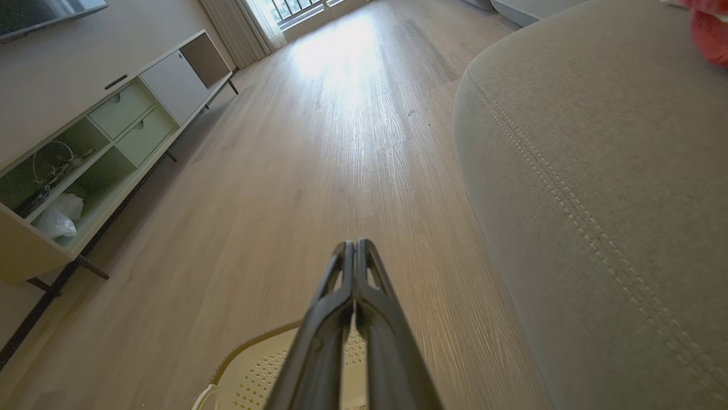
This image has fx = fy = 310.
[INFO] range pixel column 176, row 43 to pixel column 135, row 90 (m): 1.27
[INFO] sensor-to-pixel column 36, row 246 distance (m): 0.97
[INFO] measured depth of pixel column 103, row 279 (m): 1.17
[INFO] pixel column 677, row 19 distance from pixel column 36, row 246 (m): 1.57
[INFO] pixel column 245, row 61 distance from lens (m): 3.32
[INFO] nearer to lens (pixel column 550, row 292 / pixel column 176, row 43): pixel column 550, row 292
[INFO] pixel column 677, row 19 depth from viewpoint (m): 0.26
